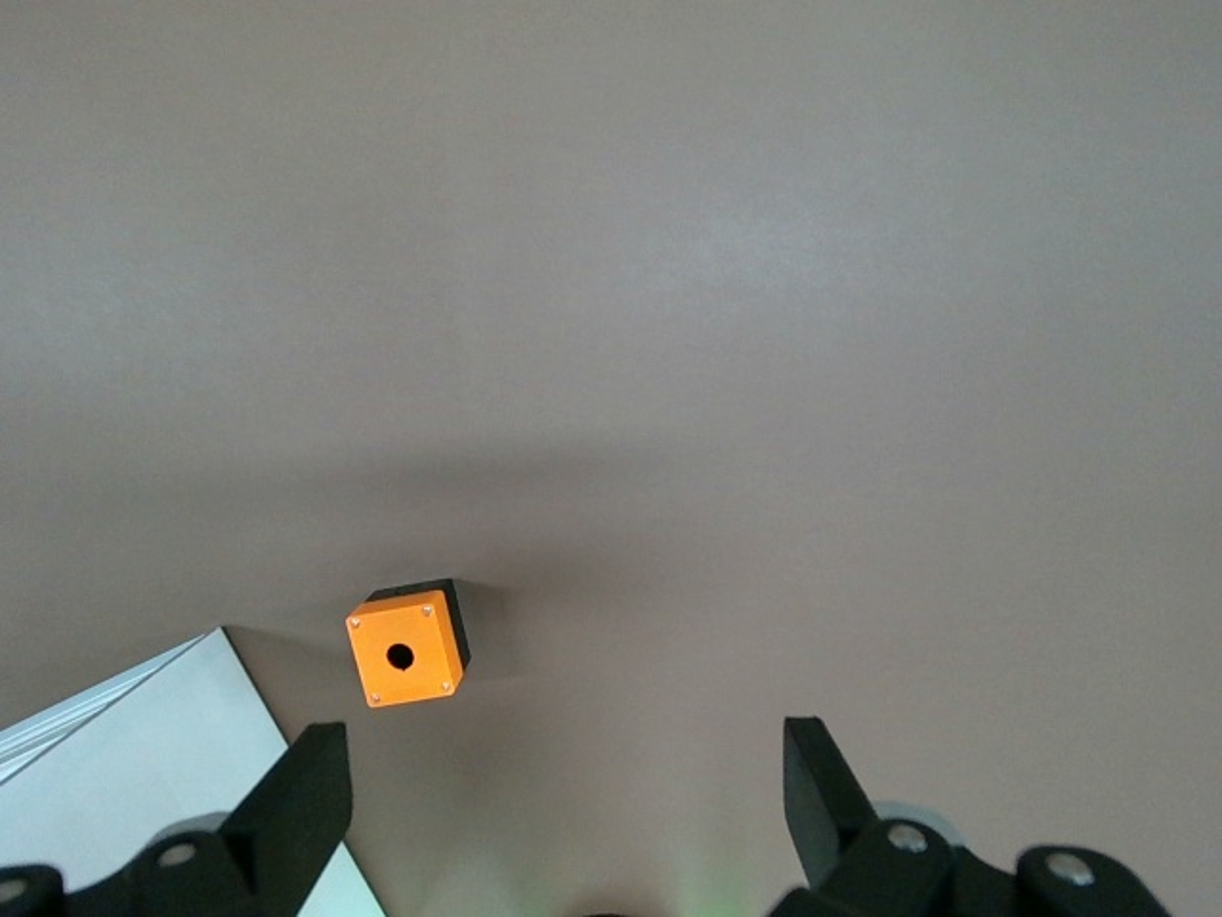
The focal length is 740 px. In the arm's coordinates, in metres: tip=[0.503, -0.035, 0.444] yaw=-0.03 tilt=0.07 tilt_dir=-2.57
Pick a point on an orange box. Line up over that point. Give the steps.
Orange box: at (405, 631)
Spot straight below the gripper: (629, 449)
Offset right in the image: about -0.173 m
Offset up in the image: about -0.134 m
Image right, in the arm's axes = (cos(yaw), sin(yaw)) = (cos(-0.03), sin(-0.03)) = (1.000, -0.030)
Image up, in the arm's axes = (-sin(yaw), cos(yaw)) = (0.030, 1.000)
Move = offset right * image right + offset up * image up = -0.173 * (1.000, -0.030) + (-0.134) * (0.030, 1.000) = (-0.177, -0.129) m
New position = tip + move = (0.503, -0.035) + (-0.177, -0.129) = (0.326, -0.164) m
Distance to move = sqrt((-0.177)^2 + (-0.129)^2) = 0.219 m
Lined up already (within 0.02 m)? 0.219 >= 0.02, so no
